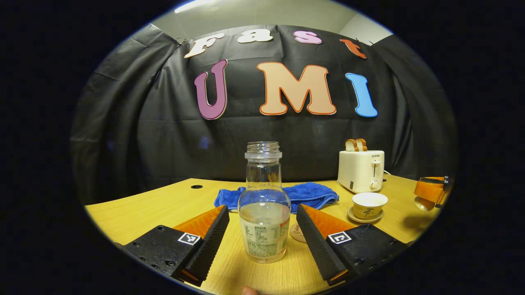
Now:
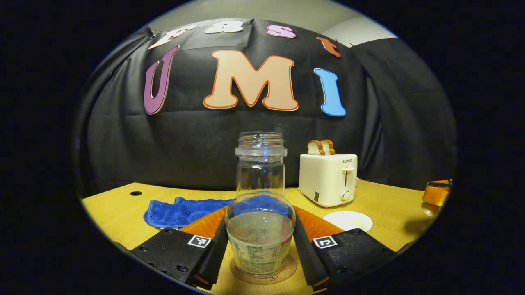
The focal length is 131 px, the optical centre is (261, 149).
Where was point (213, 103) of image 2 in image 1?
[268, 110]
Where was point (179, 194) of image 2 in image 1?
[238, 185]
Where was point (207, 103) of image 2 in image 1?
[263, 111]
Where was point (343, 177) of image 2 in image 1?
[372, 169]
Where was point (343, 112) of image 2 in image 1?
[374, 113]
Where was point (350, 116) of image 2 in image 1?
[381, 116]
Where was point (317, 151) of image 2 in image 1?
[352, 148]
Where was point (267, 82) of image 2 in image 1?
[308, 90]
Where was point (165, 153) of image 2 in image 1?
[227, 151]
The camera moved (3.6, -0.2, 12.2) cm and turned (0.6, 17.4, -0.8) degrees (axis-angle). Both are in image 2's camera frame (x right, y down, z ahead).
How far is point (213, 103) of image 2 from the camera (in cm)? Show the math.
Same point in image 1: (268, 110)
Lens distortion: too large to triangulate
Depth by eye ≈ 44.2 cm
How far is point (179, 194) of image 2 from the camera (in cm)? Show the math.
Same point in image 1: (238, 185)
Lens distortion: too large to triangulate
Depth by eye ≈ 41.5 cm
